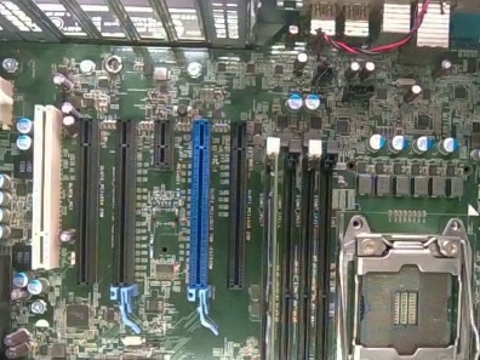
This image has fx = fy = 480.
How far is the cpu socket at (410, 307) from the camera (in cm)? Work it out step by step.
Actual size ≈ 7.8 cm
Edge pixels: (337, 307), (472, 307)
Size in the image = 472 − 337 = 135 px
Depth = focal length × actual size / size in the image = 480 × 7.8 / 135 = 27.7 cm
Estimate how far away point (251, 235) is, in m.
0.27
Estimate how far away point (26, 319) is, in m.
0.26
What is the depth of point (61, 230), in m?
0.26
